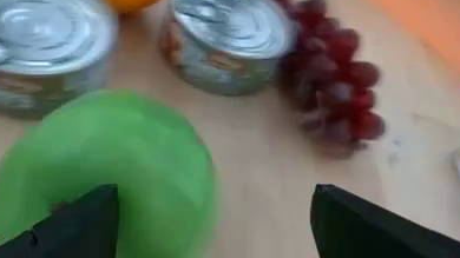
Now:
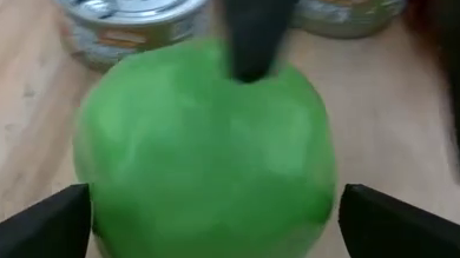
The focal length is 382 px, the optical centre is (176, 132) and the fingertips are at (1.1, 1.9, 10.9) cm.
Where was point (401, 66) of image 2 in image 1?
[270, 123]
